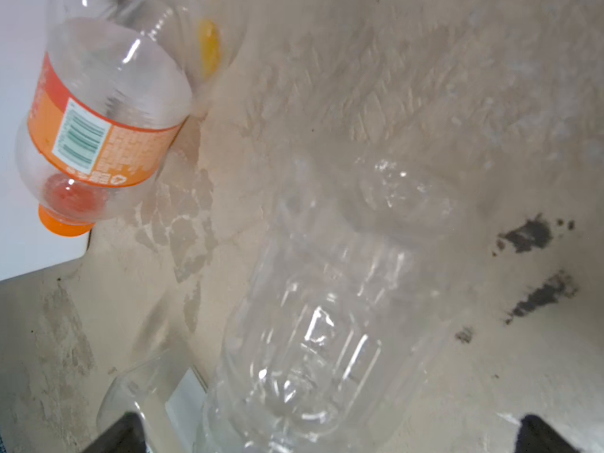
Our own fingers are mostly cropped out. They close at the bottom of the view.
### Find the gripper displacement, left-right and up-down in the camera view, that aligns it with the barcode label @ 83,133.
Left by 9.7 centimetres / up by 4.6 centimetres.

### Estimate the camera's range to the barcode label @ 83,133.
15.5 centimetres.

